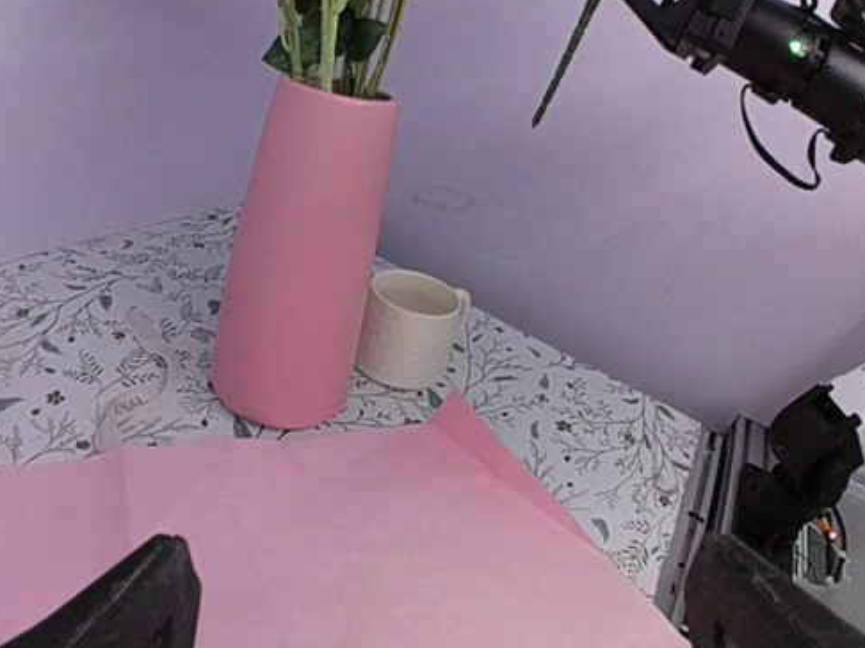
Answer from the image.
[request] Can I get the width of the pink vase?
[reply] 10.4 cm.
